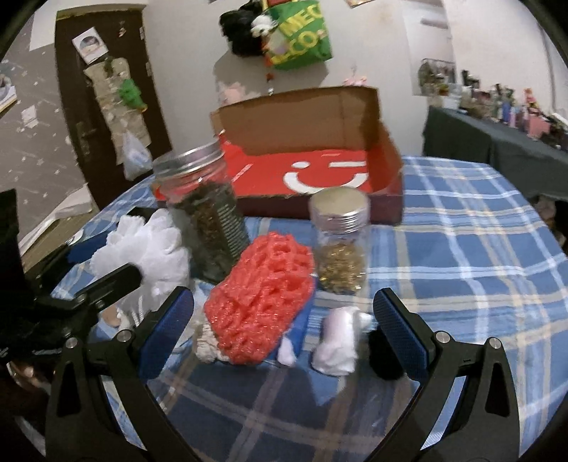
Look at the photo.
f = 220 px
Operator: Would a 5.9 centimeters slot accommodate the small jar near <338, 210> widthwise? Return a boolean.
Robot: true
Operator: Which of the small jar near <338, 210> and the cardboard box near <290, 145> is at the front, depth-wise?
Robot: the small jar
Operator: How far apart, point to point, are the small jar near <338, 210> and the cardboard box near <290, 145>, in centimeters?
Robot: approximately 37.9 centimeters
